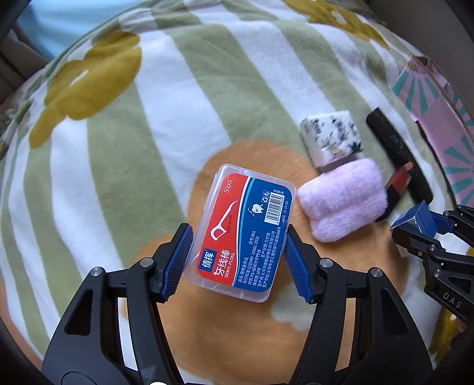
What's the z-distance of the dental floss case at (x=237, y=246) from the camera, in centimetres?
9.7 cm

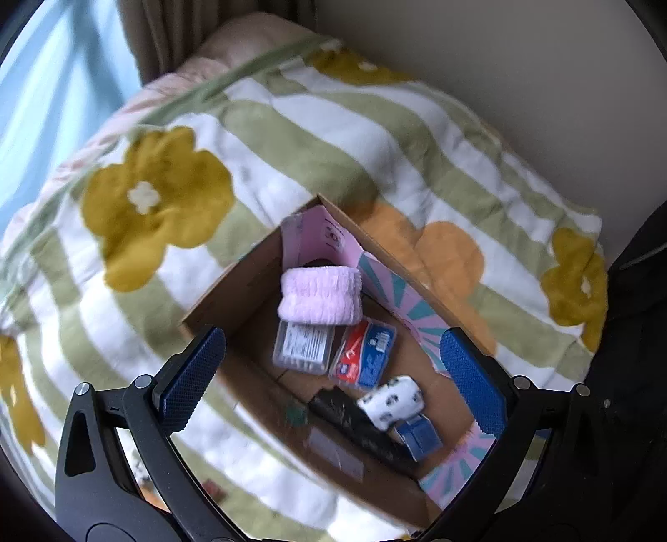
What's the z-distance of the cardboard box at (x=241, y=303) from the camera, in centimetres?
24.3 cm

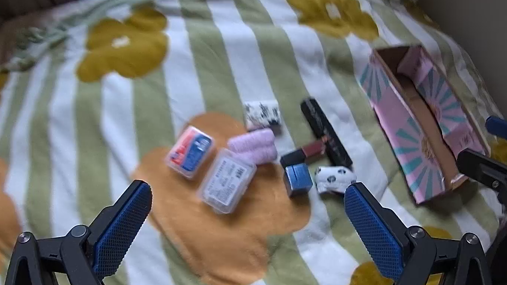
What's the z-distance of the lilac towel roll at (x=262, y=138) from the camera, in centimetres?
35.8 cm

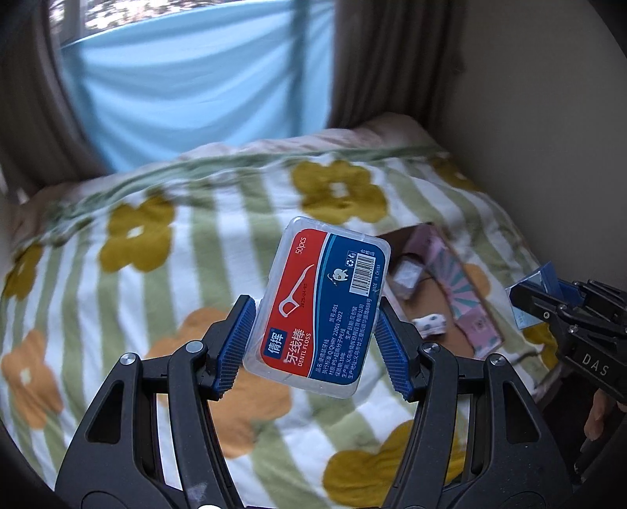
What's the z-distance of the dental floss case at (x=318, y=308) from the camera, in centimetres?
10.0 cm

